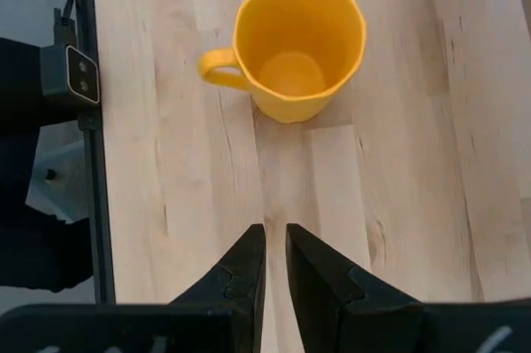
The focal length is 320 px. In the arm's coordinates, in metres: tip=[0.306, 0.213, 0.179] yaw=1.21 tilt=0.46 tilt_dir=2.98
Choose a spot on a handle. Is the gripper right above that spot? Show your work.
Handle: pixel (217, 58)
Going straight down, the gripper lands at: (279, 219)
Error right in the image: about -0.044 m
Error up in the image: about 0.118 m
Image right, in the arm's axes = (cos(yaw), sin(yaw)) = (cos(1.21), sin(1.21)) = (0.353, 0.936)
Image up, in the arm's axes = (-sin(yaw), cos(yaw)) = (-0.936, 0.353)
Move = error right * image right + error up * image up = -0.044 * (0.353, 0.936) + 0.118 * (-0.936, 0.353) = (-0.126, 0.000) m
Target = tip + move = (0.306, 0.213) + (-0.126, 0.000) = (0.180, 0.213) m
Length of the move = sqrt((-0.126)^2 + 0.000^2) = 0.126 m
Lined up (within 0.02 m)? 0.126 >= 0.02, so no
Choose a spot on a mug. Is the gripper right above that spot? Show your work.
Mug: pixel (295, 54)
Going straight down, the gripper lands at: (279, 219)
Error right in the image: about 0.015 m
Error up in the image: about 0.155 m
Image right, in the arm's axes = (cos(yaw), sin(yaw)) = (cos(1.21), sin(1.21)) = (0.353, 0.936)
Image up, in the arm's axes = (-sin(yaw), cos(yaw)) = (-0.936, 0.353)
Move = error right * image right + error up * image up = 0.015 * (0.353, 0.936) + 0.155 * (-0.936, 0.353) = (-0.140, 0.069) m
Target = tip + move = (0.306, 0.213) + (-0.140, 0.069) = (0.166, 0.282) m
Length of the move = sqrt((-0.140)^2 + 0.069^2) = 0.156 m
Lined up (within 0.02 m)? 0.156 >= 0.02, so no
